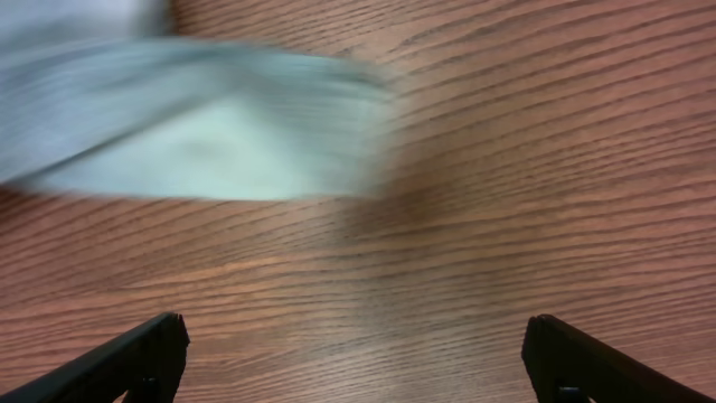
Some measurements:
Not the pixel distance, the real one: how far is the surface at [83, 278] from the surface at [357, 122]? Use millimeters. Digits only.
236
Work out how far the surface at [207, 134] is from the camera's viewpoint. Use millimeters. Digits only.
243
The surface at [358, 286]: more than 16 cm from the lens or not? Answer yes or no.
Yes
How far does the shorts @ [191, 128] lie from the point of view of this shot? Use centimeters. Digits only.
24.3
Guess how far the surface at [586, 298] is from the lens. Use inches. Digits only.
9.5
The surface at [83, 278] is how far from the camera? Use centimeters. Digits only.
27.1
